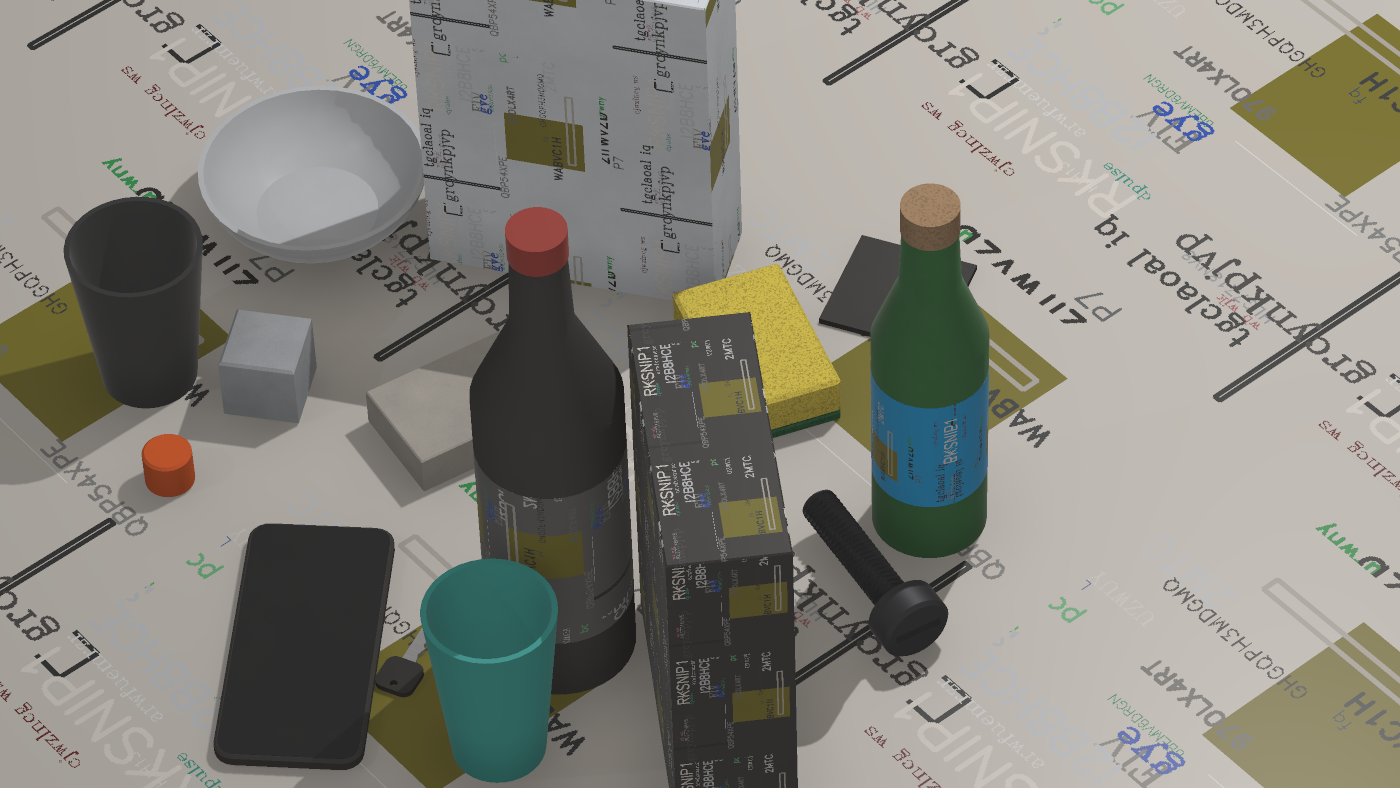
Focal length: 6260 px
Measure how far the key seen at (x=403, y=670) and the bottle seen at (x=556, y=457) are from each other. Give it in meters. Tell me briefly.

Straight line: 0.20 m.

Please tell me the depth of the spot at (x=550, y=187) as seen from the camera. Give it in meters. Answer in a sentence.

Its depth is about 3.32 m.

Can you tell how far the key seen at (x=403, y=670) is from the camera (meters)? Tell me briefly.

Maybe 3.19 m.

